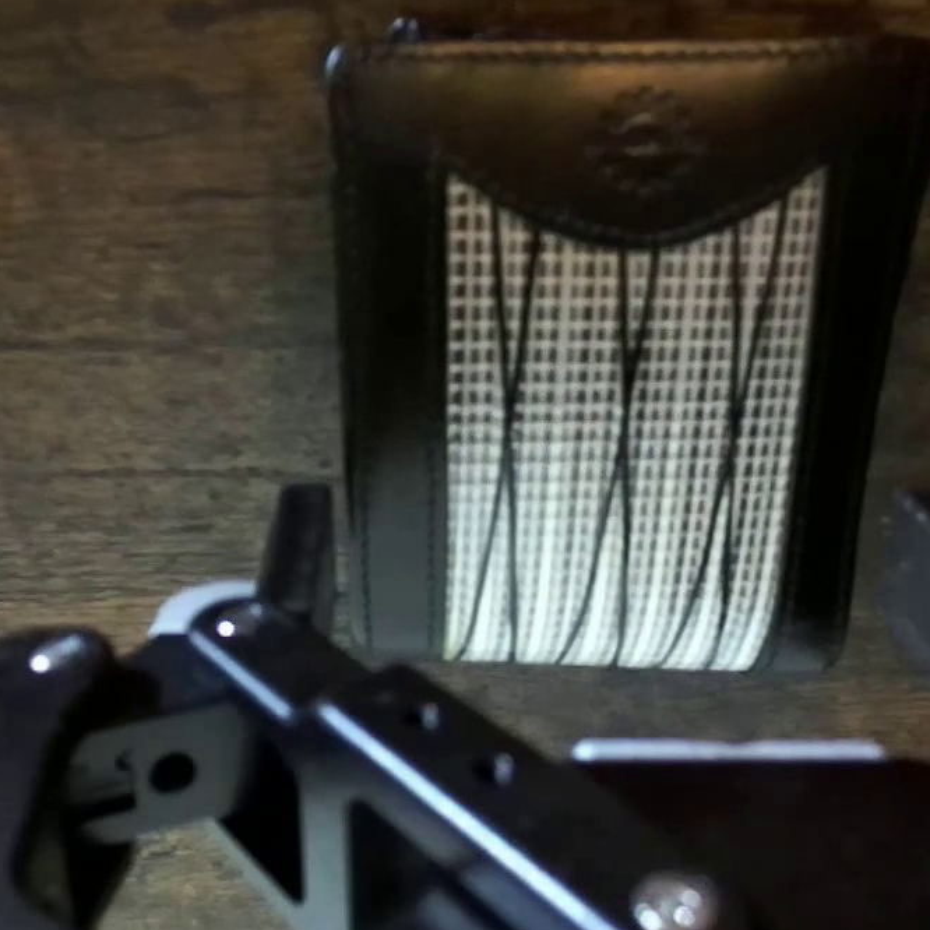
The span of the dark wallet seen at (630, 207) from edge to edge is 8.8 cm.
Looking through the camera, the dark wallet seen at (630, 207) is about 15.4 cm away.
